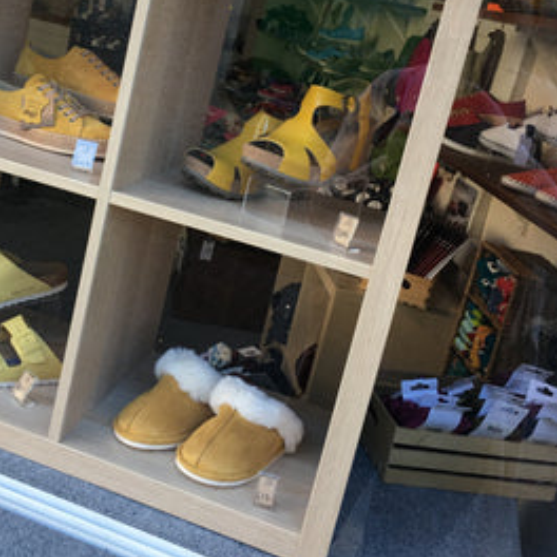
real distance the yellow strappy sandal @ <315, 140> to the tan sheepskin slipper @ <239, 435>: 43 cm
